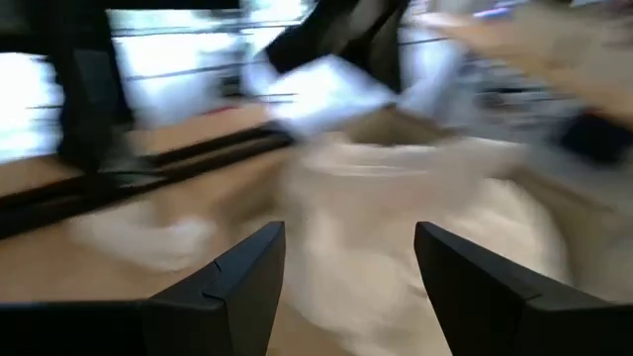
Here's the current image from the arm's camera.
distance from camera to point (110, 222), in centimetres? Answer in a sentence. In camera coordinates, point (110, 222) has a depth of 49.4 cm.
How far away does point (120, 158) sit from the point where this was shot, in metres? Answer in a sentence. In camera coordinates, point (120, 158) has a depth of 0.558 m.
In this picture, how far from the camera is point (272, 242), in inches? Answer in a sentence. Measured from the camera, point (272, 242) is 3.4 in away.
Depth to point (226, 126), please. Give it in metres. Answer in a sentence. The z-distance from the camera to point (226, 126) is 0.719 m.
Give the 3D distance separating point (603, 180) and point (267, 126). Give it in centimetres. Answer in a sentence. The segment joining point (603, 180) and point (267, 126) has a length of 285.7 cm.
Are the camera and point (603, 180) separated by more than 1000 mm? yes
